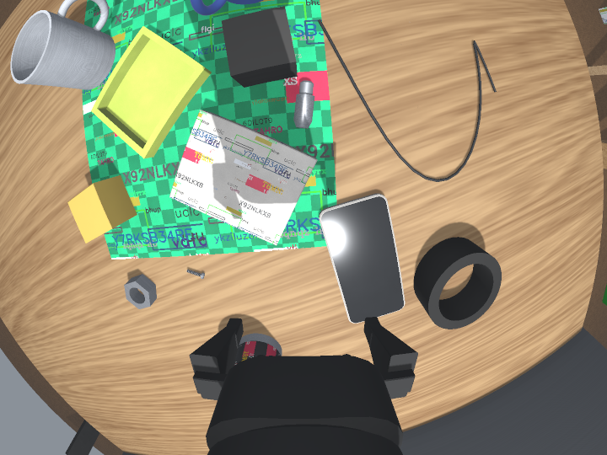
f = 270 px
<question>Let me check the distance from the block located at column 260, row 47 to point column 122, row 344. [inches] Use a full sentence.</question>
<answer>The segment joining the block located at column 260, row 47 and point column 122, row 344 has a length of 18 in.</answer>
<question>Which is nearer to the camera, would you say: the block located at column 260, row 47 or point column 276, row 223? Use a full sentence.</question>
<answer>For the block located at column 260, row 47 versus point column 276, row 223, closer to the camera is the block located at column 260, row 47.</answer>
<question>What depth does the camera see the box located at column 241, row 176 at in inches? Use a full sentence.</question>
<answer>The estimated depth of the box located at column 241, row 176 from the camera is 9 in.</answer>
